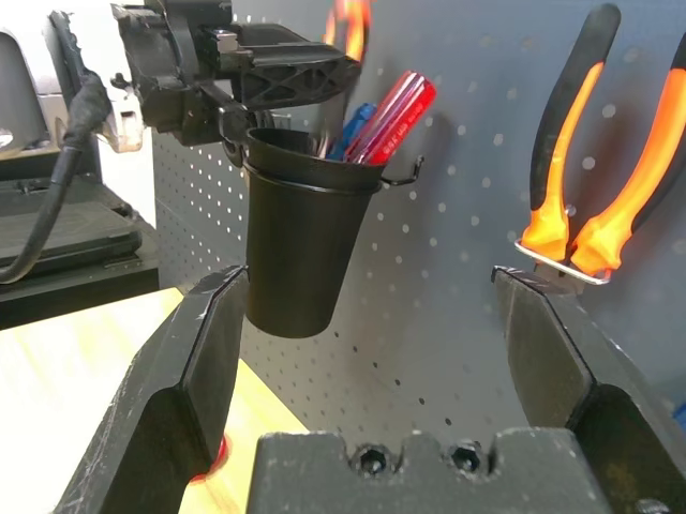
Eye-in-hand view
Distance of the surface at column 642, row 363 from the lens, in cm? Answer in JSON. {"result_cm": 20.9}
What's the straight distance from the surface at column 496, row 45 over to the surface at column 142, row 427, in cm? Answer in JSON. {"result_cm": 24.5}
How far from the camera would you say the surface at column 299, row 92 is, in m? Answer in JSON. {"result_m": 0.248}
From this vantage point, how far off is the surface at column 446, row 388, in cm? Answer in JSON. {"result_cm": 30.1}
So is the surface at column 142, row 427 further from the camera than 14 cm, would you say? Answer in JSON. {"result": false}
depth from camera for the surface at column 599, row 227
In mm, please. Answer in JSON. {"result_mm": 189}
